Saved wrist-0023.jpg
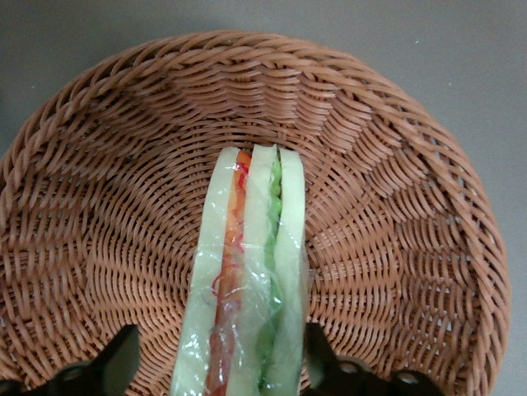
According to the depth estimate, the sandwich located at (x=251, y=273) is 13.9 cm from the camera.
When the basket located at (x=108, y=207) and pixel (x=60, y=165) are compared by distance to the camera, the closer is pixel (x=60, y=165).
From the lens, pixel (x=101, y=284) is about 21.0 cm away.
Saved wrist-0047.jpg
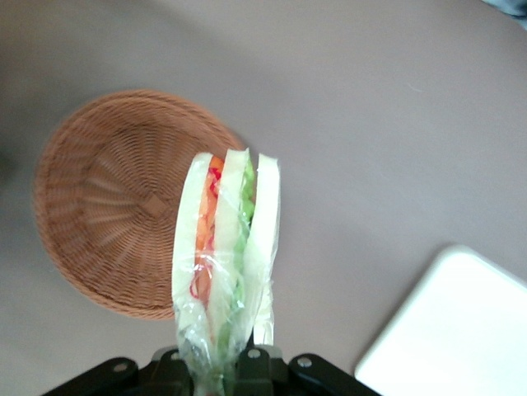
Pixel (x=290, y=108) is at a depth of 42.5 cm.
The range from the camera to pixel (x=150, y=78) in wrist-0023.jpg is 15.5 cm.
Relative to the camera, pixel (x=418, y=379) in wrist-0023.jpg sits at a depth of 9.6 cm.
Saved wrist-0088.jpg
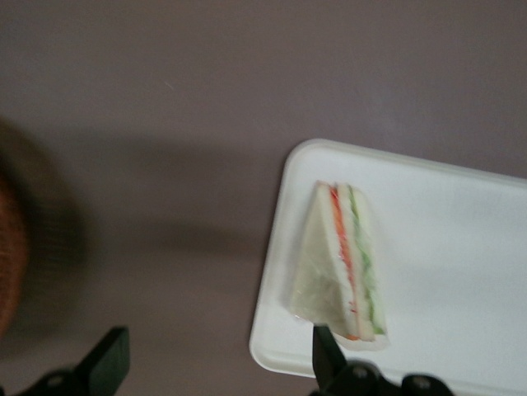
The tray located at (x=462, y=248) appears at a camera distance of 34.7 cm.
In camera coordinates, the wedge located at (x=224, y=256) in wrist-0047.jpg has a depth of 13.5 cm.
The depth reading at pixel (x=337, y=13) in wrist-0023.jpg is 19.4 cm.
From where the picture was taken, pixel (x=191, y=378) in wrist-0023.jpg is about 12.4 cm away.
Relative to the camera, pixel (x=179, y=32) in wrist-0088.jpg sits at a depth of 30.5 cm.
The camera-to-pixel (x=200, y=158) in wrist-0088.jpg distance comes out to 32.7 cm.
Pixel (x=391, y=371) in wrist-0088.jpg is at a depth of 37.4 cm.
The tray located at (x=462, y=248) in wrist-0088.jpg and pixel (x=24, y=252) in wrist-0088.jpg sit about 45.3 cm from each other.
